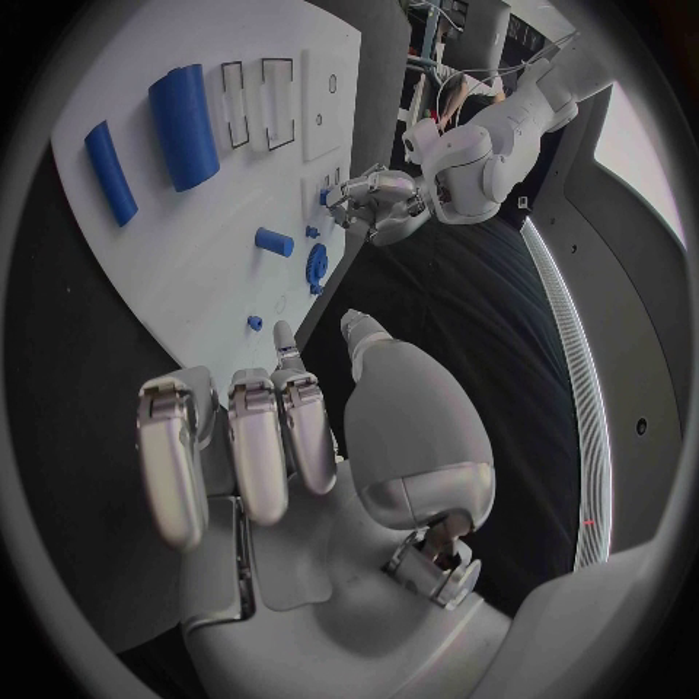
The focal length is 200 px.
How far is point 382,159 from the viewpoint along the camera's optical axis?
485 millimetres

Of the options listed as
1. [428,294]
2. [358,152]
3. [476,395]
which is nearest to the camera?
[358,152]

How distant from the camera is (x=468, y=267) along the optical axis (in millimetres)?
1127

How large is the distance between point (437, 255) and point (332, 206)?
3.651 feet

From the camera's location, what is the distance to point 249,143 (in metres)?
0.123

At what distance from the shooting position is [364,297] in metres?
0.886

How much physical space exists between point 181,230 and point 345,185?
207 millimetres

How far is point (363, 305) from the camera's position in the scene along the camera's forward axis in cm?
86.9

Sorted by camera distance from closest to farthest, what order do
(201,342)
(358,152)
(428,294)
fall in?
(201,342) < (358,152) < (428,294)

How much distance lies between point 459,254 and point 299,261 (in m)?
1.340

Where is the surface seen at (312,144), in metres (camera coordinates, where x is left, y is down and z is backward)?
(0.039, -0.203, -0.189)

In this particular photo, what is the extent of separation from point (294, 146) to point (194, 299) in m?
0.173

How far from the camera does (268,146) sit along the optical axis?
0.125 meters

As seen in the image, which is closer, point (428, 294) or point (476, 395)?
point (476, 395)

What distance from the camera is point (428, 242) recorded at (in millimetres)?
1188

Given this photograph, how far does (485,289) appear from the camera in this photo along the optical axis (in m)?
1.047

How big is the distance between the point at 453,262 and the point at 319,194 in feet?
3.850

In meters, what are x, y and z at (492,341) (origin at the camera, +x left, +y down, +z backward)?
(-0.781, -0.034, -0.852)

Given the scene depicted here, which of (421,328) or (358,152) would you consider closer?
(358,152)

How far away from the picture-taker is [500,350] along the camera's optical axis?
83.4 centimetres

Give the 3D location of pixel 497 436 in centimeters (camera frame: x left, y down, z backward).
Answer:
(-64.4, 29.2, -64.3)

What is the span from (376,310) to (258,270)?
2.335ft

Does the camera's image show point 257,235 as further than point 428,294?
No
